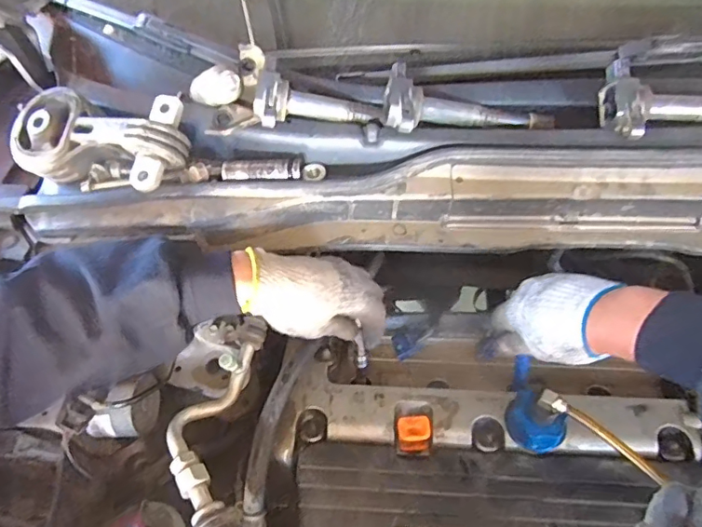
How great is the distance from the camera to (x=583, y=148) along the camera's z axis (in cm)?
49.9

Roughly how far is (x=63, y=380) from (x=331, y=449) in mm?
269

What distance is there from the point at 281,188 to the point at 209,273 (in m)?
0.107

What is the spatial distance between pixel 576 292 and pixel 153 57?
0.553 m

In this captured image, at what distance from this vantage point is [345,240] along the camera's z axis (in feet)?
1.835

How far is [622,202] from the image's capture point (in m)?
0.521

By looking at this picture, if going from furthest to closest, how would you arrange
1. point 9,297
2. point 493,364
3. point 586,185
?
point 493,364
point 586,185
point 9,297

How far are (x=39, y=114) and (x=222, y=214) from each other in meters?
0.226

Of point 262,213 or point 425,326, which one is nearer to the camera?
point 262,213

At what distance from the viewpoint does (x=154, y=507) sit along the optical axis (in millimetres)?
517

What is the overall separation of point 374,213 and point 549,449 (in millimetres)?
306

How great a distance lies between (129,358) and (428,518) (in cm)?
32.4

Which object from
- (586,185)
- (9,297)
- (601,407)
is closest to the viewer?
(9,297)

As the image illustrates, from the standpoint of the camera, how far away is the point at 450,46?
1.966 feet

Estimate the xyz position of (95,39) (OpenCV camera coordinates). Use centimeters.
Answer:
(-32.6, -28.5, 66.9)

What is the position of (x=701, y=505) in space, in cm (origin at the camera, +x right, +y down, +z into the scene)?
(24.5, 16.9, 36.7)

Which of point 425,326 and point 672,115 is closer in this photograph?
point 672,115

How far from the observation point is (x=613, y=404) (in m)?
0.573

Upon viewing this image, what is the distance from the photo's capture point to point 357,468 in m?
0.540

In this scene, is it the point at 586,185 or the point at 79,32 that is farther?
the point at 79,32

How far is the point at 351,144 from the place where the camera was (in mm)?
528

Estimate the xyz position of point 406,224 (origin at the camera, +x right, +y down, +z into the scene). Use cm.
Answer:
(5.9, -4.1, 56.4)

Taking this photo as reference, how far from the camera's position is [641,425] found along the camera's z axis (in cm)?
55.3
